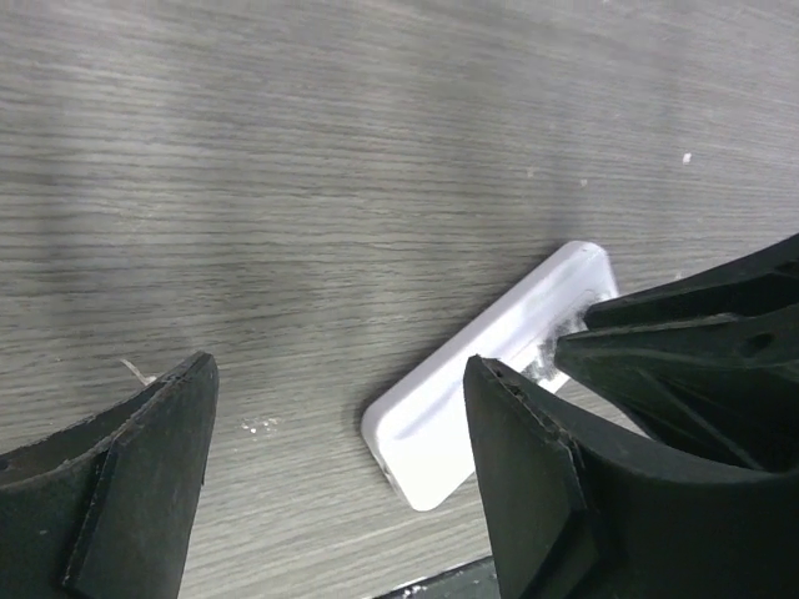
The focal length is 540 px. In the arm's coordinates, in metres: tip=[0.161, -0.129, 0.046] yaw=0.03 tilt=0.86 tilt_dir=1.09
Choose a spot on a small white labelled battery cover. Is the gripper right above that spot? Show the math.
Small white labelled battery cover: pixel (416, 433)
Going straight down, the gripper lands at: (291, 339)
Error right in the picture: about 0.039 m
Error up in the picture: about -0.036 m
Picture right, in the arm's axes = (cos(yaw), sin(yaw)) = (cos(0.03), sin(0.03)) = (1.000, 0.030)
Picture up, in the arm's axes = (-sin(yaw), cos(yaw)) = (-0.030, 1.000)
Move = error right * picture right + error up * picture up = 0.039 * (1.000, 0.030) + (-0.036) * (-0.030, 1.000) = (0.040, -0.035) m
New position = tip + move = (0.161, -0.129) + (0.040, -0.035) = (0.201, -0.164) m
Length of the move = sqrt(0.040^2 + (-0.035)^2) = 0.053 m
Lined up (within 0.02 m)? 0.053 >= 0.02, so no
